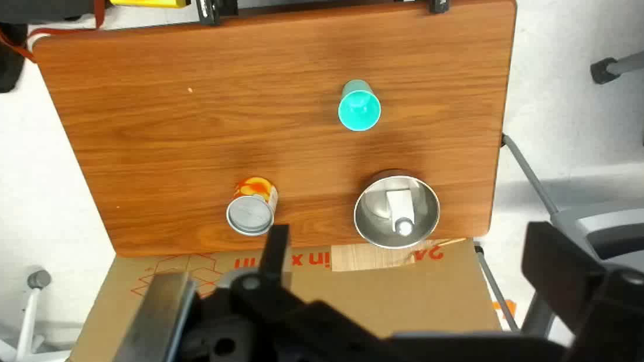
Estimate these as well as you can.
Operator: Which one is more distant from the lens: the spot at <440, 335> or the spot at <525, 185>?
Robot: the spot at <525, 185>
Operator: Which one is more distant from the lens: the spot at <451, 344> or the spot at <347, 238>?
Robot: the spot at <347, 238>
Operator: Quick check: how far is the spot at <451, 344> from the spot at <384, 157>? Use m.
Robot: 0.520 m
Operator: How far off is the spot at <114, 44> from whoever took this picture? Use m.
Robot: 0.538 m
